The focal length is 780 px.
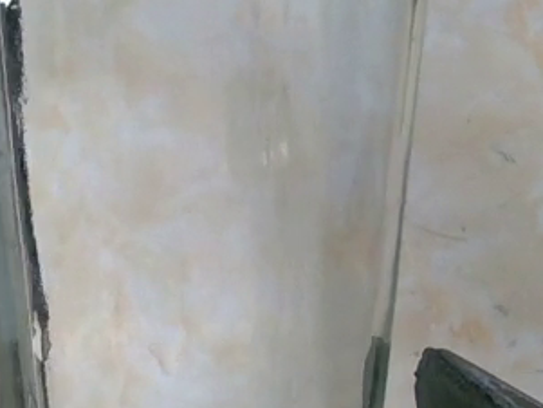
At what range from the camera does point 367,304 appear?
0.313 metres

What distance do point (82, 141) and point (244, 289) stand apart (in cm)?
9.8

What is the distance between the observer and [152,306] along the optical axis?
324 millimetres

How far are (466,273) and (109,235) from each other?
148mm

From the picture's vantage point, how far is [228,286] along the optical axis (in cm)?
32.2

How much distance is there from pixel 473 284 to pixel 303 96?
0.104 meters

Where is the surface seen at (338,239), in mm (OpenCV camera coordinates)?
(26, 15, 321)

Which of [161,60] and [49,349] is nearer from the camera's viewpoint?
[49,349]

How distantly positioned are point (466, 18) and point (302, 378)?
0.534 ft

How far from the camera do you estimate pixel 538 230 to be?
313mm

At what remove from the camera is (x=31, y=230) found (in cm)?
33.6

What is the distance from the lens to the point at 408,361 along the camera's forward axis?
1.005 feet

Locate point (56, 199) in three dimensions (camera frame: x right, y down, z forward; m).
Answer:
(-0.095, -0.002, 0.338)

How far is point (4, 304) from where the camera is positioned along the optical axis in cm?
33.1

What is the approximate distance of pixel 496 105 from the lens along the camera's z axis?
1.070ft

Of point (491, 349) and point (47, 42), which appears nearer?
point (491, 349)

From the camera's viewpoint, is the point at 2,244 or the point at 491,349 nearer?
the point at 491,349

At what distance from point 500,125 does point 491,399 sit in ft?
0.740

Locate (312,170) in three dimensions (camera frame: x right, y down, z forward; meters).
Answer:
(0.016, -0.013, 0.329)

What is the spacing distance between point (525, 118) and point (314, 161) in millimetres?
85

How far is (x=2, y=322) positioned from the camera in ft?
1.083
